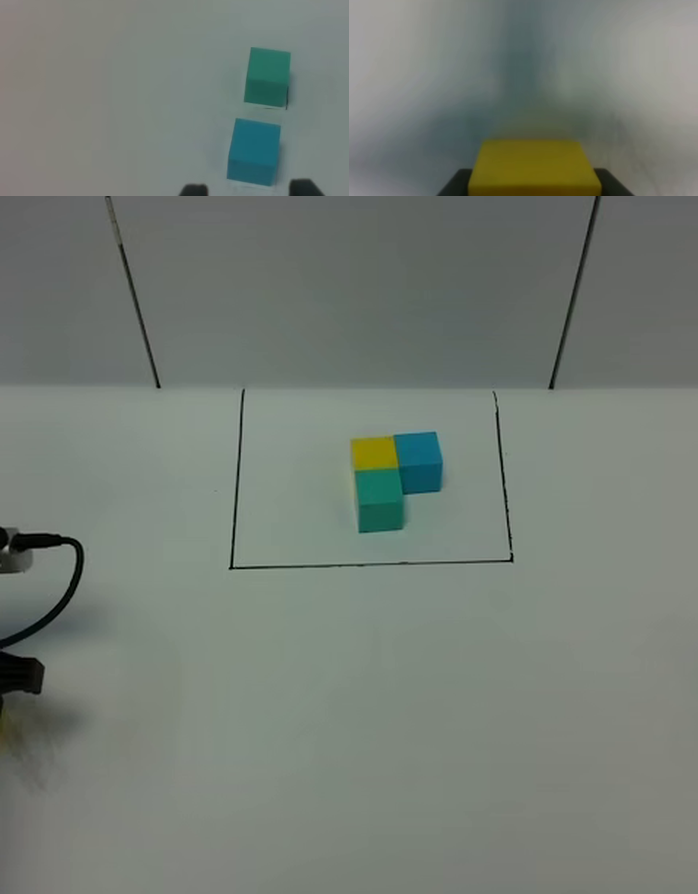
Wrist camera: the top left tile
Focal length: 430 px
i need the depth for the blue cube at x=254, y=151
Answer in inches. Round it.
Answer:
Estimated at 14 inches.
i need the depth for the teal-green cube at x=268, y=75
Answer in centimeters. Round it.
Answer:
Roughly 41 centimeters from the viewpoint.
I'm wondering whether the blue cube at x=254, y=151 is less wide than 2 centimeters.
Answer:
no
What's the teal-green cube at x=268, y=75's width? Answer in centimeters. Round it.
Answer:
Something like 4 centimeters.
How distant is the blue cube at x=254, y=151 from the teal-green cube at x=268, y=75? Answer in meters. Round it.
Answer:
approx 0.08 meters
